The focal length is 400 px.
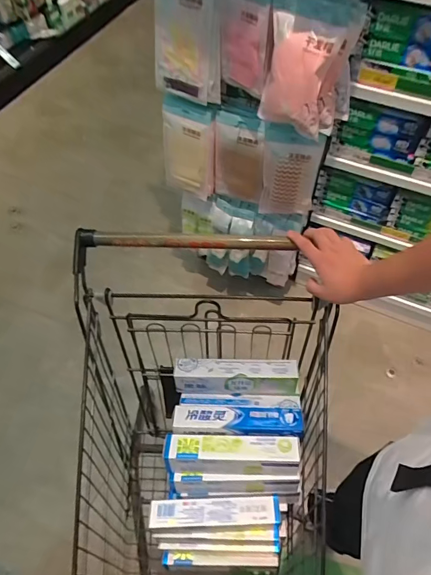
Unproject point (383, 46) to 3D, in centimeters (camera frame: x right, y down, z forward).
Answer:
(39.2, -56.0, 93.1)

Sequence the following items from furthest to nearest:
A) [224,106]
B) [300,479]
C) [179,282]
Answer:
[179,282]
[224,106]
[300,479]

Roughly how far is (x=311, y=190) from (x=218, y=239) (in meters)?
0.548

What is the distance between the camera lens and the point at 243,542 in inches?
28.41

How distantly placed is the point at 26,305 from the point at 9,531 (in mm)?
805

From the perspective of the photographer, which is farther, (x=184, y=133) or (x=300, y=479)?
(x=184, y=133)

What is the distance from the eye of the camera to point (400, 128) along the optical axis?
3.469 ft

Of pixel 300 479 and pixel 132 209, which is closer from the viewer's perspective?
pixel 300 479

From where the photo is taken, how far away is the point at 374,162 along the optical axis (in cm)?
116.6

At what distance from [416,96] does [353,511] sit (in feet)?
3.555

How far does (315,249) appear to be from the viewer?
66.0cm

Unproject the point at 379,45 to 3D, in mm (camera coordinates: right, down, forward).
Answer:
(384, -562, 933)

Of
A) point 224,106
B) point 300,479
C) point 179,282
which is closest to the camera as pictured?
point 300,479

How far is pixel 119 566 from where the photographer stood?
0.802m

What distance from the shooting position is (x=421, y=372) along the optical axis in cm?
144.4

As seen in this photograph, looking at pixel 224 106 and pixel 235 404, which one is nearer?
pixel 235 404

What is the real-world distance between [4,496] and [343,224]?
55.03 inches

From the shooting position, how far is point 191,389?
0.746m

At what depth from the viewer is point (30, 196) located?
78.51 inches

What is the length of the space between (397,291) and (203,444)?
39.5 cm

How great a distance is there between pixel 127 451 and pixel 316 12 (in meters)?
1.014

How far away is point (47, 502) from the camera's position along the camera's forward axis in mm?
1258

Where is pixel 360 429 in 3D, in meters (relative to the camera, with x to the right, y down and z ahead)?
(0.508, 0.493, 1.363)
